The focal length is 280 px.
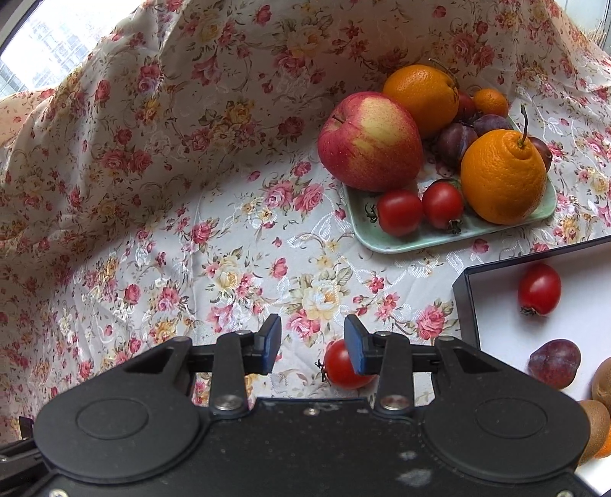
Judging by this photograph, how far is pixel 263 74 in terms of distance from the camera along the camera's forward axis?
20.7 centimetres

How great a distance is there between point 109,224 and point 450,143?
0.39m

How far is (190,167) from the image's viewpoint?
0.898 ft

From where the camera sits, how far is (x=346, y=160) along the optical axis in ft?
0.60

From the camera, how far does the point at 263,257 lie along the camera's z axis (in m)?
0.23

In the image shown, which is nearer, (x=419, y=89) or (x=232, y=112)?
(x=419, y=89)

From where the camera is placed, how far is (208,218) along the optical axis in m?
0.26

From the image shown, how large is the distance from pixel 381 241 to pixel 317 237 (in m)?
0.05

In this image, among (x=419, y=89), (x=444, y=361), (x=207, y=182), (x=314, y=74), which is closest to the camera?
(x=444, y=361)

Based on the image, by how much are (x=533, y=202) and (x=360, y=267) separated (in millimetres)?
139

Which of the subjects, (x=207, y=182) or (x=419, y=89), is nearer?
(x=419, y=89)

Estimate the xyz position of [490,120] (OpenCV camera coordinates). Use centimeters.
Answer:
(15.6, -11.4, 19.6)

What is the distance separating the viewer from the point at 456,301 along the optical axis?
179 mm

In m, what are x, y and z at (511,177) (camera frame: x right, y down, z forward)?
(0.127, -0.047, 0.146)

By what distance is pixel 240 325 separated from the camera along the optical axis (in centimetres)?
21.4

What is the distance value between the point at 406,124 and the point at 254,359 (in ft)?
0.55

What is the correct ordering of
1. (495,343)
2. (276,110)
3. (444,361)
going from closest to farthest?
1. (444,361)
2. (495,343)
3. (276,110)

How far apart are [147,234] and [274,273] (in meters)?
0.17

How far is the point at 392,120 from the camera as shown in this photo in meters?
0.17

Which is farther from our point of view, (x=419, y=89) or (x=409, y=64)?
(x=409, y=64)

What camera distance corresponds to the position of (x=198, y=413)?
4.9 cm

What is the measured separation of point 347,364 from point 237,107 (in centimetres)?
22.7

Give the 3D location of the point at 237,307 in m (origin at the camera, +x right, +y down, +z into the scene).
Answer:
(-0.062, 0.046, 0.222)
